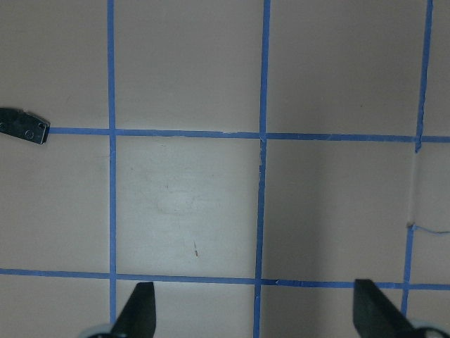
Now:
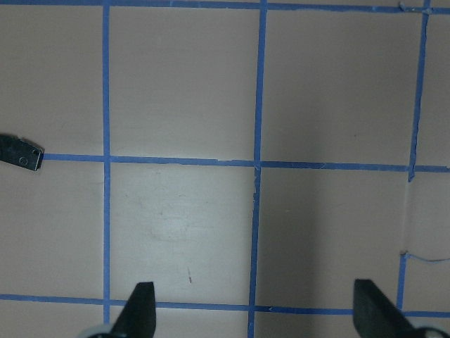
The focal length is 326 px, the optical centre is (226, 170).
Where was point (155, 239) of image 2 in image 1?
[161, 212]
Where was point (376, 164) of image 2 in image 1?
[382, 135]
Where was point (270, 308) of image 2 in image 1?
[276, 281]
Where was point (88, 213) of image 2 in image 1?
[94, 186]
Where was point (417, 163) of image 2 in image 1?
[424, 134]
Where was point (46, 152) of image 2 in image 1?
[52, 126]
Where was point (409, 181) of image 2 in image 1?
[416, 152]
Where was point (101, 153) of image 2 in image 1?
[107, 127]
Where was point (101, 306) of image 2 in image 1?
[107, 280]
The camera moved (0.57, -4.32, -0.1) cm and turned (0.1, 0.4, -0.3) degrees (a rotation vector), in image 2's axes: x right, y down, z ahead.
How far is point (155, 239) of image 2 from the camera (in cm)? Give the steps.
Same point in image 1: (161, 212)
Lens distortion: small
With the camera's turn undone = (161, 212) rotated by (-0.1, -0.4, 0.3) degrees = (158, 212)
Shift in y = 212 − 239 = -27 px
Pixels from centre = 212 − 170 = 42 px
Depth = (focal length × move down − pixels from centre × move ahead) ÷ shift = (326 × (-4.32) − 42 × (-0.1)) ÷ (-27) = (-1408.32 − (-4.2)) ÷ (-27) = -1404.12 ÷ (-27) = 52.0 cm
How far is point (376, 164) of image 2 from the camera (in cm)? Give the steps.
Same point in image 1: (382, 135)
Lens distortion: small
With the camera's turn undone = (382, 135) rotated by (-0.1, -0.4, 0.3) degrees = (379, 136)
Shift in y = 136 − 164 = -28 px
Pixels from centre = 136 − 170 = -34 px
Depth = (focal length × move down − pixels from centre × move ahead) ÷ shift = (326 × (-4.32) − (-34) × (-0.1)) ÷ (-28) = (-1408.32 − 3.4) ÷ (-28) = -1411.72 ÷ (-28) = 50.4 cm
